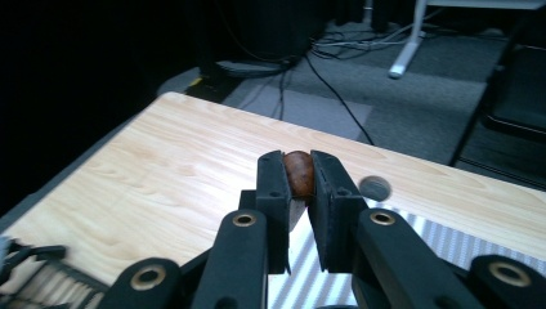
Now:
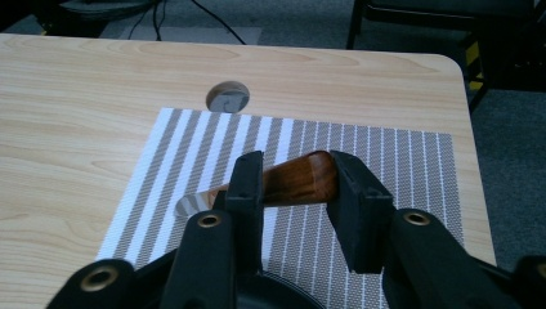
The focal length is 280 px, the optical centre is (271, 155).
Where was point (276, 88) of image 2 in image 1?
[413, 190]
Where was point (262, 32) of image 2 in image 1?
[371, 110]
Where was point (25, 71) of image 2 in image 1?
[234, 134]
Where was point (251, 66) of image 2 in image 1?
[394, 168]
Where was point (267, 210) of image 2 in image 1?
hidden
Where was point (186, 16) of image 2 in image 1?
[307, 84]
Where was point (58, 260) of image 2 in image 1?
hidden
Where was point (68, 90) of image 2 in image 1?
[261, 154]
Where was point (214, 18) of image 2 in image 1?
[331, 91]
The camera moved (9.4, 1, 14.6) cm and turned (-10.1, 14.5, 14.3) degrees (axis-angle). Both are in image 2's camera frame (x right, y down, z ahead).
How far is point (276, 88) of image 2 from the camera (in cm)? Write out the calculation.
In image 1: (413, 190)
Lens distortion: small
With the camera's turn undone = (413, 190) rotated by (10.1, -14.5, -14.3) degrees = (331, 115)
Disparity in x = 331 - 276 = 55 px
Pixels from centre = 331 - 271 = 60 px
Depth = (focal length * move right - pixels from centre * move ahead) / disparity = (280 * 9.4 - 60 * 14.6) / 55 = (2632 - 876) / 55 = 1756 / 55 = 31.9 cm
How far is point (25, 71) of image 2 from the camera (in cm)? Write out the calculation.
In image 1: (234, 134)
Lens distortion: small
With the camera's turn undone = (234, 134) rotated by (10.1, -14.5, -14.3) degrees = (145, 100)
Disparity in x = 145 - 25 = 120 px
Pixels from centre = 145 - 271 = -126 px
Depth = (focal length * move right - pixels from centre * move ahead) / disparity = (280 * 9.4 - (-126) * 14.6) / 120 = (2632 - (-1839.6)) / 120 = 4471.6 / 120 = 37.3 cm
